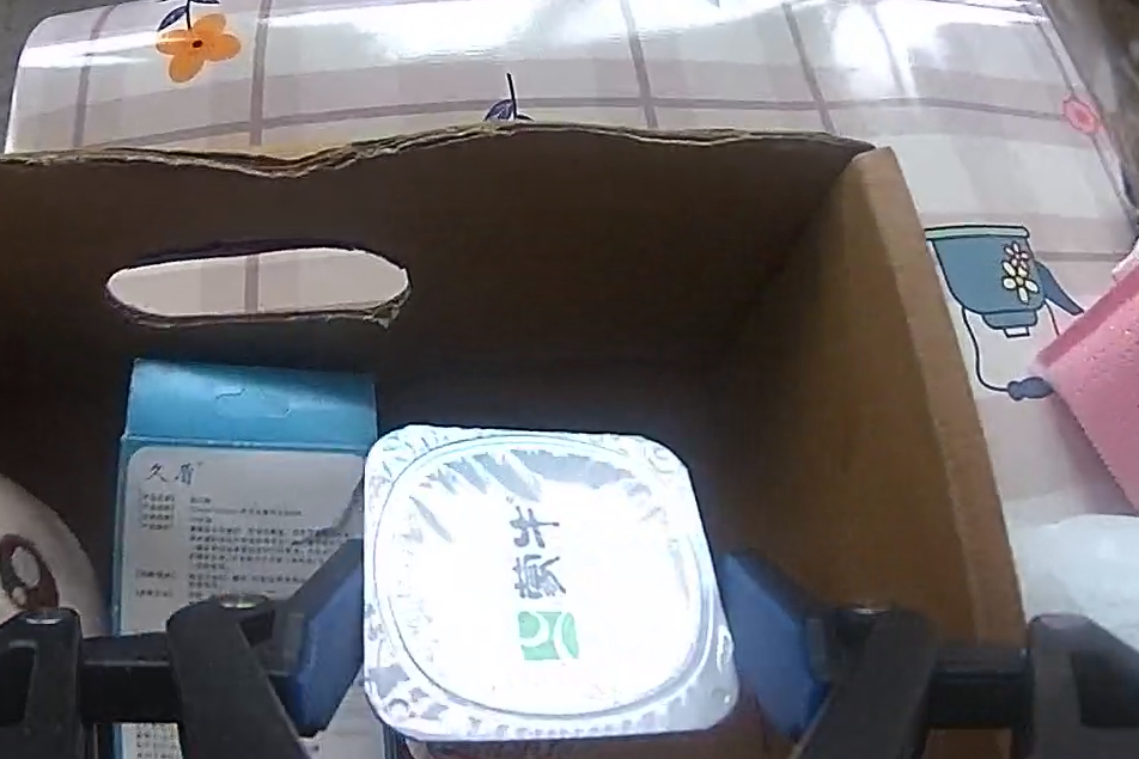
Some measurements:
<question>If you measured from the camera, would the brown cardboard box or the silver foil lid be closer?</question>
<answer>The silver foil lid is in front.</answer>
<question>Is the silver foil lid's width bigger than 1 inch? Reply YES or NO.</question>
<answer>YES</answer>
